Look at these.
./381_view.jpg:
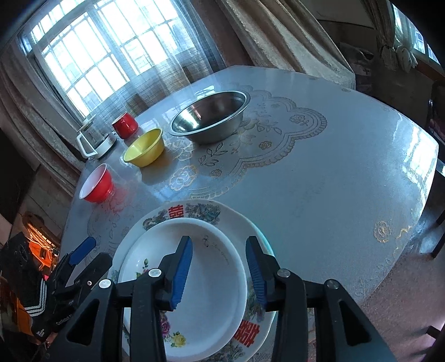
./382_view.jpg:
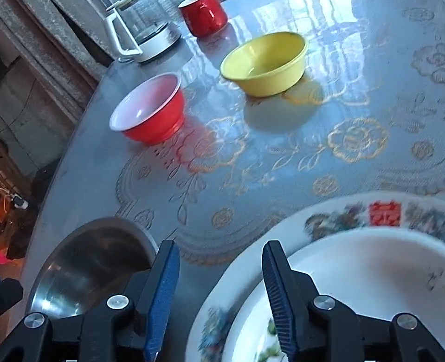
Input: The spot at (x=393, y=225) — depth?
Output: ~144 mm.
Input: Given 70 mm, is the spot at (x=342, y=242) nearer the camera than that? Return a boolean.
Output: False
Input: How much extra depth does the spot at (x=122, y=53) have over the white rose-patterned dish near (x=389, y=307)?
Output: ~417 mm.
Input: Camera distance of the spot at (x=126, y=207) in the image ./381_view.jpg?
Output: ~310 mm.
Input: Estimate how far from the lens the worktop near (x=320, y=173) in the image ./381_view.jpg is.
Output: ~197 mm.
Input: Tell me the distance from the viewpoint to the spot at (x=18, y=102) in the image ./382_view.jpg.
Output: ~1236 mm.
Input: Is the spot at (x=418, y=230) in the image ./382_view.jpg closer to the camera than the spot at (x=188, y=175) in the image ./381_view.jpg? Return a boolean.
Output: True
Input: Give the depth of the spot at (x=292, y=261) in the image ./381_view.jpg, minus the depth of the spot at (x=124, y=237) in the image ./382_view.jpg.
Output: -71 mm.
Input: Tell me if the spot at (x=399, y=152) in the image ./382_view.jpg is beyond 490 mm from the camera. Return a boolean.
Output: False
